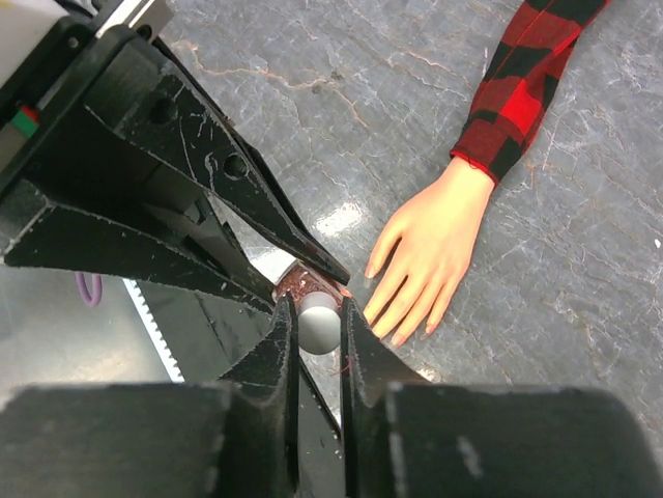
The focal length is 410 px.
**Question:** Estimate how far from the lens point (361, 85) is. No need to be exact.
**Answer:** Roughly 44 cm from the viewpoint.

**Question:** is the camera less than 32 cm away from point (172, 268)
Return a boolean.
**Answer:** true

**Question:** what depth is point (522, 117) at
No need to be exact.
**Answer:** Estimated at 36 cm.

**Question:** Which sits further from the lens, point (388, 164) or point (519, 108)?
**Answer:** Point (388, 164) is deeper.

